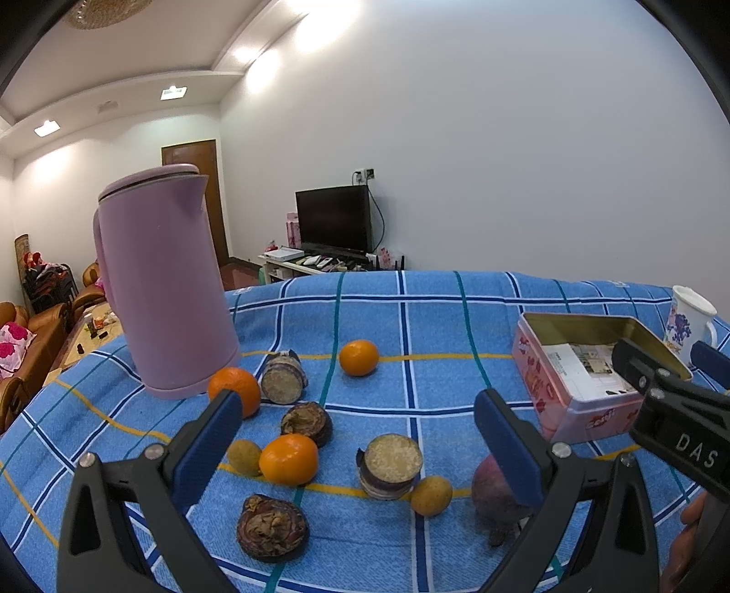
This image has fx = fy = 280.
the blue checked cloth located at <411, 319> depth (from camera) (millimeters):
327
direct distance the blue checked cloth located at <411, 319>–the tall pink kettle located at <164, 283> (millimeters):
271
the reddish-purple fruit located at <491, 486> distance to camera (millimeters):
116
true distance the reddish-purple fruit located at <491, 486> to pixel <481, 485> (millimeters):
7
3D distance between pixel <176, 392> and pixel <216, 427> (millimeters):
217
